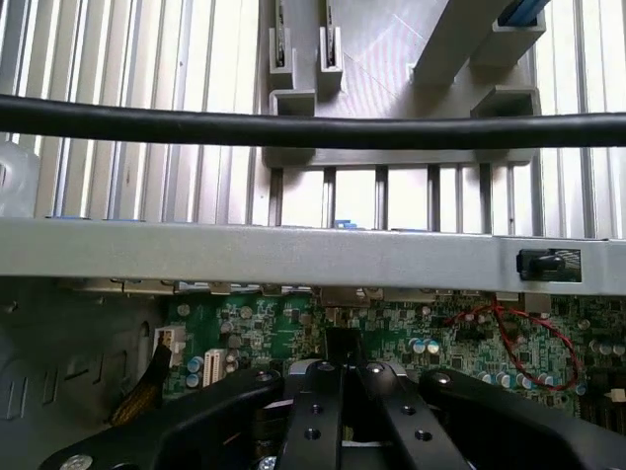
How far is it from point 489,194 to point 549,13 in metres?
0.165

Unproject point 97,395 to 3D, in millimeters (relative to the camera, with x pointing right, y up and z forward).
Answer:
(-107, -79, 188)

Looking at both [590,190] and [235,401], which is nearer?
[235,401]

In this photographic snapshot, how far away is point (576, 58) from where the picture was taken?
1.031 feet

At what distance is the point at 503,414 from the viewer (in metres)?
0.089

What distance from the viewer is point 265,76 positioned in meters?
0.303

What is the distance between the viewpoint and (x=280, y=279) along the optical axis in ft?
0.361

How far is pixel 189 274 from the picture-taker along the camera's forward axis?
0.359 ft

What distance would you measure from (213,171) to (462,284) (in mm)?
223

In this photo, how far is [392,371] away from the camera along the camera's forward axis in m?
0.114

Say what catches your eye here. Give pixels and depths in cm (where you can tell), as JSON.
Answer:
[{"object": "motherboard", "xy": [292, 323], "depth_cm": 25.9}, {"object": "black cable", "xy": [312, 129]}, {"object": "case wall", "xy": [292, 254], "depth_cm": 11.1}]

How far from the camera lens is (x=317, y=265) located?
111 mm

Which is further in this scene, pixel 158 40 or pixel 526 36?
pixel 158 40

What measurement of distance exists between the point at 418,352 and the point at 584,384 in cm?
11.5

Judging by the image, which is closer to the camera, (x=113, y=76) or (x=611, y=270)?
(x=611, y=270)

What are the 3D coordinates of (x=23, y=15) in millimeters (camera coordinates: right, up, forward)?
(-229, 174, 306)

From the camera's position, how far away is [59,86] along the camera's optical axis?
0.298 metres

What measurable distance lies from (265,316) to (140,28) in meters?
0.247
